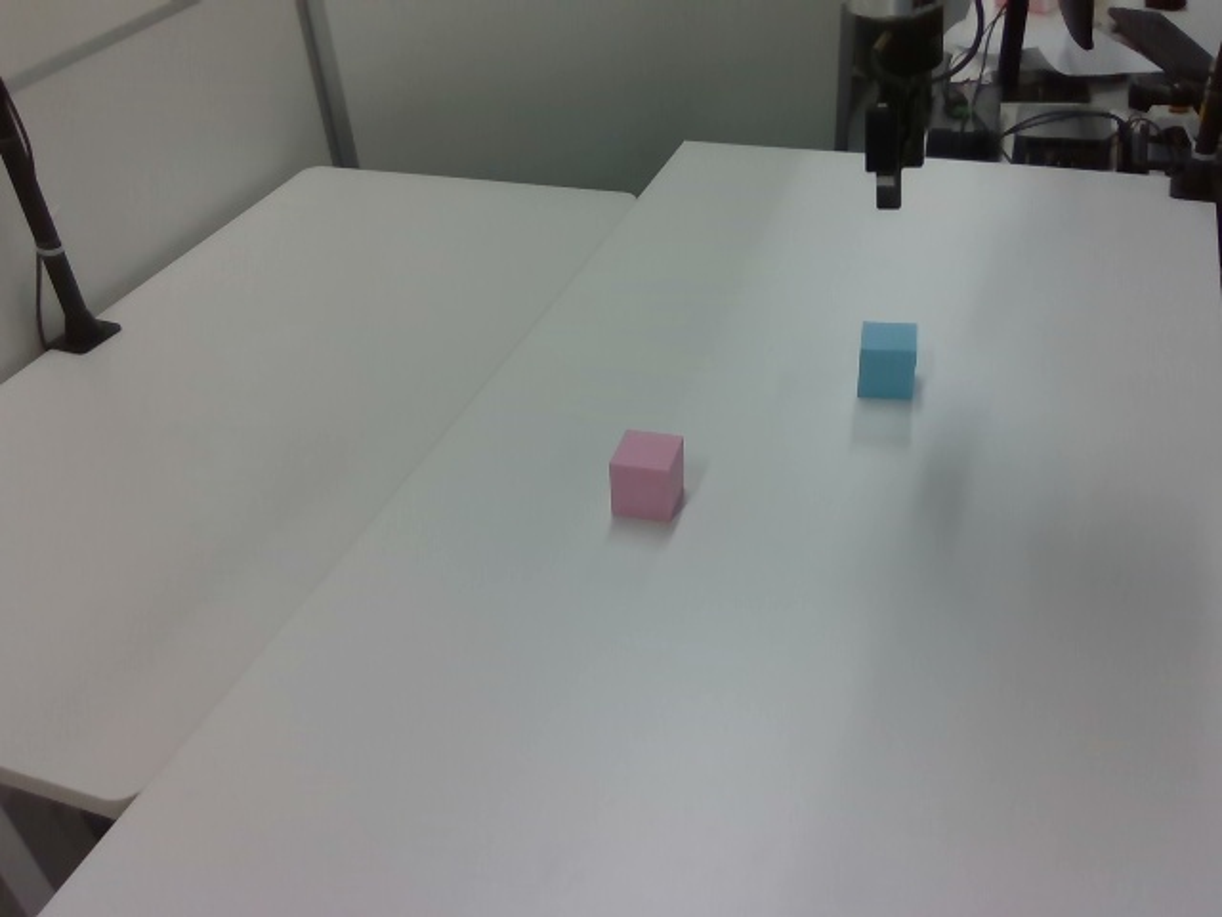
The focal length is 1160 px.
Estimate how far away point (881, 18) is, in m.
0.992
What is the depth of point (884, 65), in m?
1.009
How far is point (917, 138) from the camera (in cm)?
111.9
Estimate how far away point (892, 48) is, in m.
0.998
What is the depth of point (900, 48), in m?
0.996
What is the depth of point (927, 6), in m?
0.973
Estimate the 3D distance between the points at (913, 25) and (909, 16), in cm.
0.9
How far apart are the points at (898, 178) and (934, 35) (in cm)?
12.4
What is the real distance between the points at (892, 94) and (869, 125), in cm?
3.7
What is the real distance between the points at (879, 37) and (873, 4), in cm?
3.0
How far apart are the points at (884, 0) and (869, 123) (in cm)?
9.9
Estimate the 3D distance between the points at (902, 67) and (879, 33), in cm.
3.5
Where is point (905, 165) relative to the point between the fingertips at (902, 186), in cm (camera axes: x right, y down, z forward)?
1.2, -2.8, 3.2
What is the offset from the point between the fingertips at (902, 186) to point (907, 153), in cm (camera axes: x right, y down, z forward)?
1.2, -3.7, 2.4
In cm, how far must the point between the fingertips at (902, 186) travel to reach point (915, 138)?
5.2
